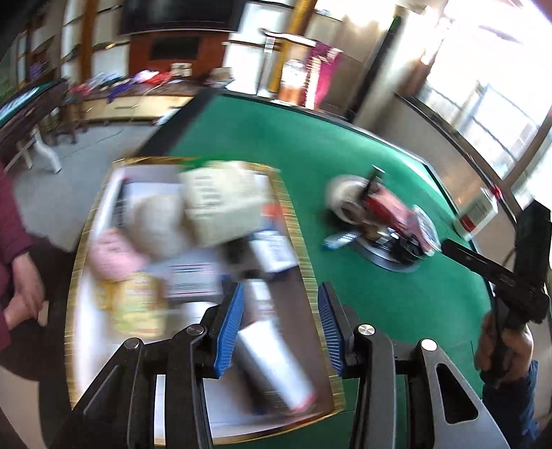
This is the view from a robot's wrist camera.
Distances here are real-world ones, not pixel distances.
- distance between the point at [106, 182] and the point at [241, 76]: 202.4 centimetres
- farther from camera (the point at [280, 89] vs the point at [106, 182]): the point at [280, 89]
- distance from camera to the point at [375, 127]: 174.3 centimetres
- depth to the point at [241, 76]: 171.2 centimetres
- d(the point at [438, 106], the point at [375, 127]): 66.9 centimetres
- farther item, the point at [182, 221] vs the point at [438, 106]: the point at [438, 106]
